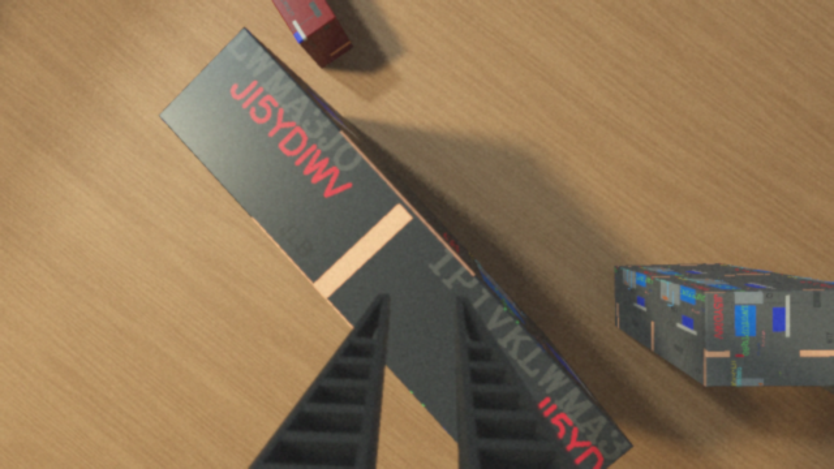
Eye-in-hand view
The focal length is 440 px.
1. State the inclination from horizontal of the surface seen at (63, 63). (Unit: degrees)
0
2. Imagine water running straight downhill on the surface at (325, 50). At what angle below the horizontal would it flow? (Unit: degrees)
90
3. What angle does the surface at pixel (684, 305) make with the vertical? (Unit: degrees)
0
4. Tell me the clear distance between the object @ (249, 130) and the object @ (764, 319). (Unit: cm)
5.0
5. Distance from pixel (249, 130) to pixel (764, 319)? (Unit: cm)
25.0
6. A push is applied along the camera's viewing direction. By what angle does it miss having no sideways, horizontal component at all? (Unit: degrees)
5
